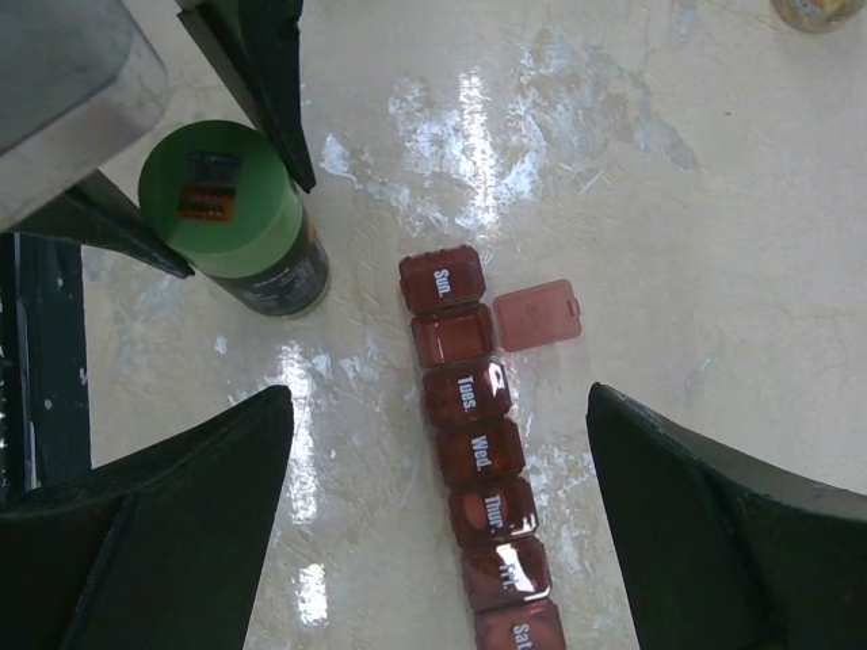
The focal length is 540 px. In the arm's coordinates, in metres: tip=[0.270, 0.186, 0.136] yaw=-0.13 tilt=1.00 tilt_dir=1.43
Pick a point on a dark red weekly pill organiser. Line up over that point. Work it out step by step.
Dark red weekly pill organiser: pixel (468, 400)
Going straight down, the gripper lands at: (435, 398)
Offset right in the image ≈ 0.015 m
Offset up in the image ≈ -0.001 m
Image right, in the arm's axes = (cos(yaw), sin(yaw)) = (cos(-0.13), sin(-0.13)) = (0.992, -0.130)
Image up, in the arm's axes = (-sin(yaw), cos(yaw)) = (0.130, 0.992)
Move = offset right × image right + offset up × image up = 0.015 × (0.992, -0.130) + (-0.001) × (0.130, 0.992) = (0.015, -0.003) m
New position = tip + move = (0.270, 0.186) + (0.015, -0.003) = (0.285, 0.183) m
Distance to move = √(0.015² + (-0.003)²) = 0.015 m
Lined up to begin with (within 0.02 m)? 0.015 < 0.02, so yes
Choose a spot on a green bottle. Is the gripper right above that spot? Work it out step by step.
Green bottle: pixel (218, 197)
Going straight down, the gripper lands at: (435, 398)
Offset right in the image ≈ -0.074 m
Offset up in the image ≈ 0.066 m
Image right, in the arm's axes = (cos(yaw), sin(yaw)) = (cos(-0.13), sin(-0.13)) = (0.992, -0.130)
Image up, in the arm's axes = (-sin(yaw), cos(yaw)) = (0.130, 0.992)
Move = offset right × image right + offset up × image up = -0.074 × (0.992, -0.130) + 0.066 × (0.130, 0.992) = (-0.065, 0.075) m
New position = tip + move = (0.270, 0.186) + (-0.065, 0.075) = (0.205, 0.261) m
Distance to move = √((-0.065)² + 0.075²) = 0.099 m
Lined up (within 0.02 m)? 0.099 ≥ 0.02, so no
